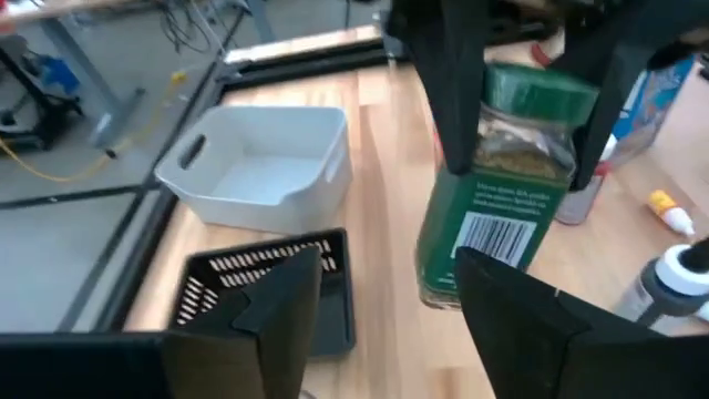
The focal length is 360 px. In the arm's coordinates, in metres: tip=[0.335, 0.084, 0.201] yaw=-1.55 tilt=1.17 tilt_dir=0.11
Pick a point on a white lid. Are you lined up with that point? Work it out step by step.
White lid: at (680, 278)
Going straight down, the gripper lands: below the picture
Error right in the picture ≈ 0.160 m
Error up in the picture ≈ 0.055 m
Picture right, in the arm's axes = (cos(yaw), sin(yaw)) = (cos(-1.55), sin(-1.55)) = (0.021, -1.000)
Picture up, in the arm's axes = (-sin(yaw), cos(yaw)) = (1.000, 0.021)
Move = error right × picture right + error up × picture up = 0.160 × (0.021, -1.000) + 0.055 × (1.000, 0.021) = (0.058, -0.159) m
Goal = tip + move = (0.335, 0.084) + (0.058, -0.159) = (0.393, -0.075) m
Length of the move = √(0.058² + (-0.159)²) = 0.169 m
Lined up (within 0.02 m)? 0.169 ≥ 0.02, so no
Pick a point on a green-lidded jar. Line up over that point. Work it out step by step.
Green-lidded jar: at (493, 204)
Going straight down, the gripper lands: below the picture
Error right in the picture ≈ 0.041 m
Error up in the picture ≈ 0.032 m
Picture right, in the arm's axes = (cos(yaw), sin(yaw)) = (cos(-1.55), sin(-1.55)) = (0.021, -1.000)
Picture up, in the arm's axes = (-sin(yaw), cos(yaw)) = (1.000, 0.021)
Move = error right × picture right + error up × picture up = 0.041 × (0.021, -1.000) + 0.032 × (1.000, 0.021) = (0.033, -0.040) m
Goal = tip + move = (0.335, 0.084) + (0.033, -0.040) = (0.368, 0.044) m
Length of the move = √(0.033² + (-0.040)²) = 0.052 m
Lined up before the move (within 0.02 m)? 0.052 ≥ 0.02, so no
